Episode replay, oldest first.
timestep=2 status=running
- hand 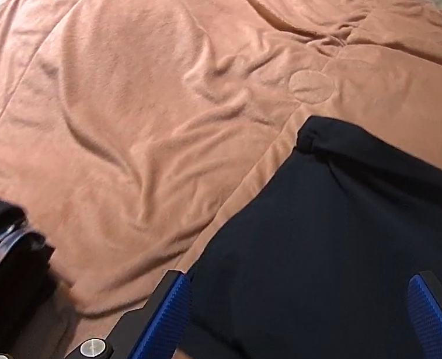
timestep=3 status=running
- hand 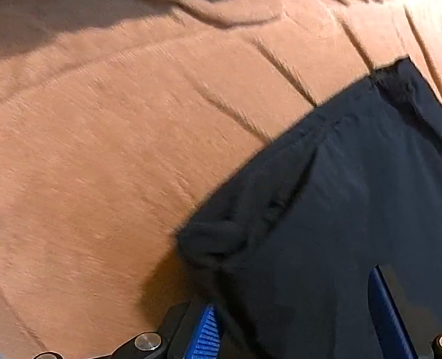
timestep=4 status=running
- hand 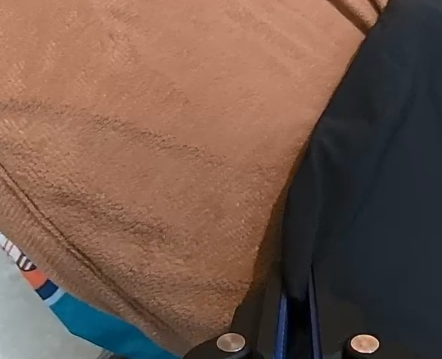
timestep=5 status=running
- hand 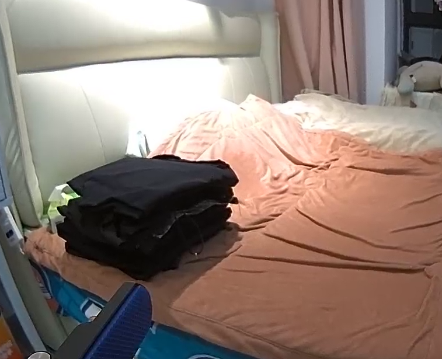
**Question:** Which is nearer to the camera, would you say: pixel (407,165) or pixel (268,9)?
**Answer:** pixel (407,165)

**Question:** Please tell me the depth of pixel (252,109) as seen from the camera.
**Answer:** 1.313 m

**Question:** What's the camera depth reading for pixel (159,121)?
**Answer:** 1.134 m

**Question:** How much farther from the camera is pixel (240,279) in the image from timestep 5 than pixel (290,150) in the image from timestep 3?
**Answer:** 0.358 m

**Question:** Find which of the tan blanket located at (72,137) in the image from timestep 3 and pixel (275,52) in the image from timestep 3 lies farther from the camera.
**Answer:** pixel (275,52) in the image from timestep 3

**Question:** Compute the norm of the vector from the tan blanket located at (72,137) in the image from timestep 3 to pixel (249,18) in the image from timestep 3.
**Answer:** 0.131 m

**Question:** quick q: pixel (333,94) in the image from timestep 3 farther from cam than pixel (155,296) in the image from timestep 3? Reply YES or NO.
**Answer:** YES

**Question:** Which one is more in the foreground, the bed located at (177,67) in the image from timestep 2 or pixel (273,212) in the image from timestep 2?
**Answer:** pixel (273,212) in the image from timestep 2

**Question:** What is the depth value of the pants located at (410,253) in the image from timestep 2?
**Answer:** 0.239 m

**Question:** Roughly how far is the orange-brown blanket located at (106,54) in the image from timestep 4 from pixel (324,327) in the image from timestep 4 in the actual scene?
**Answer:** 0.111 m

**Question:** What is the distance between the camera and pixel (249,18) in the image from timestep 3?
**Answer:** 0.204 m

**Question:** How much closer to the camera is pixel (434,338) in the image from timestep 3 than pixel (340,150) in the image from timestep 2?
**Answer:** 0.212 m

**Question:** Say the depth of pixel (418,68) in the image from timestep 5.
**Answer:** 1.695 m

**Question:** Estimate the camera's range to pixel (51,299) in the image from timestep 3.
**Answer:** 0.111 m

